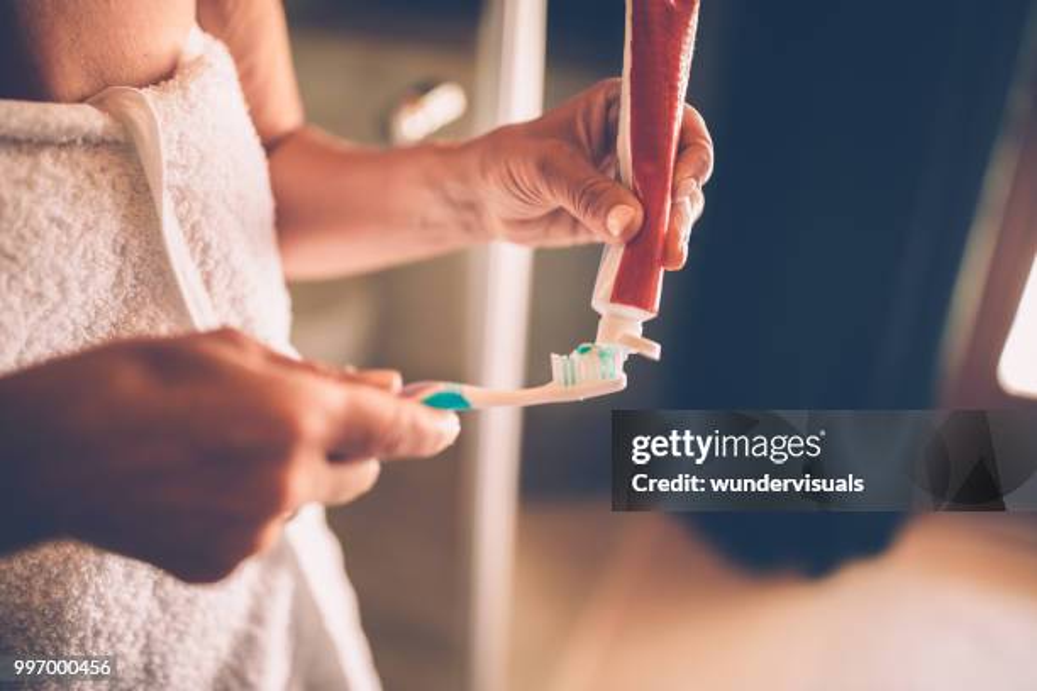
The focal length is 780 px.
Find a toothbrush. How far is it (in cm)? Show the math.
Location: (558, 390)
Endpoints: (404, 395), (622, 370)
Span in the image = √((622 − 404)² + (395 − 370)²) = 219 px
True span ≈ 8.5 cm
Depth = focal length × true span ÷ span in the image = 780 × 8.5 ÷ 219 = 30.3 cm
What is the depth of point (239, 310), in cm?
33.0
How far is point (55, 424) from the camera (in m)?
0.210
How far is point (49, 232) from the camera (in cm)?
26.3
